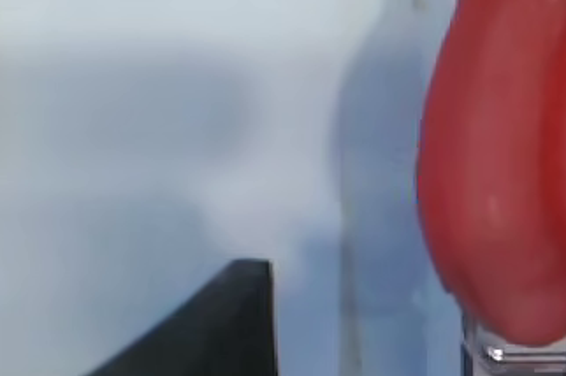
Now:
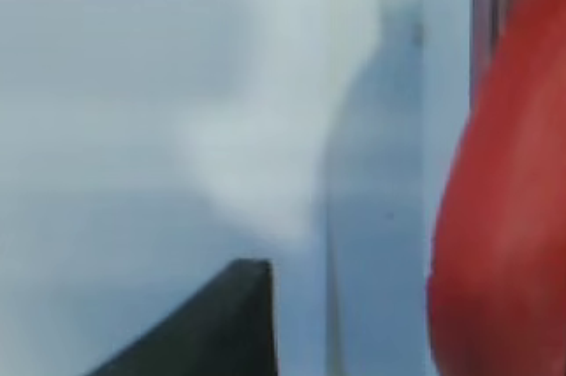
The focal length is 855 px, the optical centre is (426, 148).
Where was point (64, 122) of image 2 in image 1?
[119, 80]
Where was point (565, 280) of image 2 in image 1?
[531, 178]
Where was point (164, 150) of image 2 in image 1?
[202, 104]
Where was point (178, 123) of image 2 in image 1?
[214, 81]
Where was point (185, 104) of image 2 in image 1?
[220, 64]
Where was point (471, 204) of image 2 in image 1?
[449, 101]
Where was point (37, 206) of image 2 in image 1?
[95, 155]
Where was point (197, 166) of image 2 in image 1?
[230, 118]
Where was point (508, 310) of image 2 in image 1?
[481, 191]
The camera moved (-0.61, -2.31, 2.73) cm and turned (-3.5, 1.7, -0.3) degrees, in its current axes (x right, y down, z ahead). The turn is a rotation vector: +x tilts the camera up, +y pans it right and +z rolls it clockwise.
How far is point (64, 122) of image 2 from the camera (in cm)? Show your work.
Match in image 1: (119, 80)
Lens distortion: small
With the camera's turn undone = (119, 80) rotated by (3.5, -1.7, 0.3) degrees = (88, 24)
Shift in y = 24 - 122 = -98 px
Pixels from centre = 24 - 148 = -124 px
Depth = (focal length × move down - pixels from centre × move ahead) / shift = (855 × (-2.31) - (-124) × 2.73) / (-98) = (-1975.05 - (-338.52)) / (-98) = -1636.53 / (-98) = 16.7 cm
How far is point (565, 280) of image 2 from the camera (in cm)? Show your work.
Match in image 1: (531, 178)
Lens distortion: small
With the camera's turn undone = (531, 178) rotated by (3.5, -1.7, 0.3) degrees = (505, 126)
Shift in y = 126 - 280 = -154 px
Pixels from centre = 126 - 148 = -22 px
Depth = (focal length × move down - pixels from centre × move ahead) / shift = (855 × (-2.31) - (-22) × 2.73) / (-154) = (-1975.05 - (-60.06)) / (-154) = -1914.99 / (-154) = 12.4 cm
